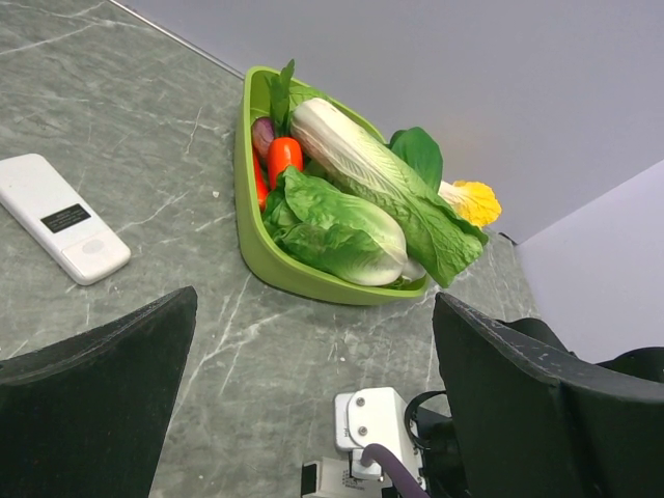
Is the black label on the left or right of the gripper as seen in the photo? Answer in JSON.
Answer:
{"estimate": "left"}
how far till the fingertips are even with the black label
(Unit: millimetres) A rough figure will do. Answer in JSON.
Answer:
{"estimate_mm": 167}
